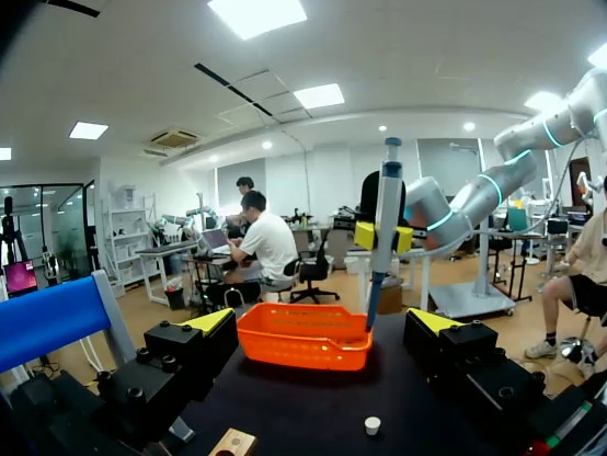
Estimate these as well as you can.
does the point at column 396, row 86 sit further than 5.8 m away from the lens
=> no
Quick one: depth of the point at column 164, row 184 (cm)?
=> I'd say 484.8 cm.
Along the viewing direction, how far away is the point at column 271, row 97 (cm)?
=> Estimated at 275.2 cm.
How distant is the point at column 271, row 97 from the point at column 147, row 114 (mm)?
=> That's roughly 1801 mm.
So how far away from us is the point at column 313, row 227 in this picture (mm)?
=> 4139 mm.
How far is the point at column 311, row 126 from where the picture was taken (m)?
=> Close to 3.835 m.
